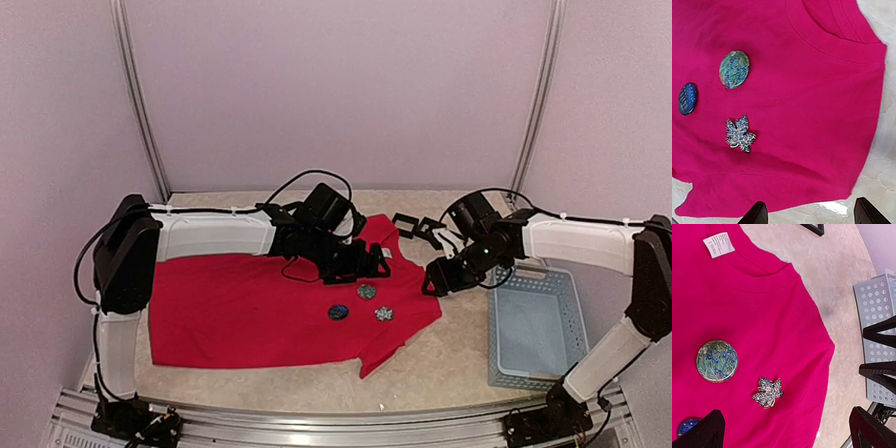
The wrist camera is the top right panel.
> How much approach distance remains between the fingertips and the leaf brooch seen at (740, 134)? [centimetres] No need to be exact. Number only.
9
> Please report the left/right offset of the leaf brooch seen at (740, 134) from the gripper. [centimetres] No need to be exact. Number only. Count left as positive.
+7
